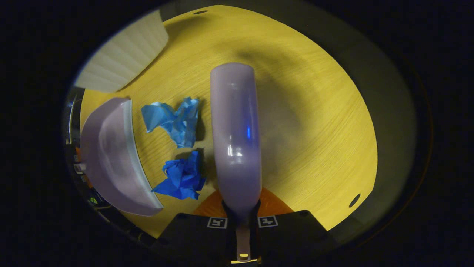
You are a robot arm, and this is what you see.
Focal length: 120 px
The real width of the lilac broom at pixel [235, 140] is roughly 3.7 centimeters.
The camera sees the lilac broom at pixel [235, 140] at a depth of 8.6 centimeters.
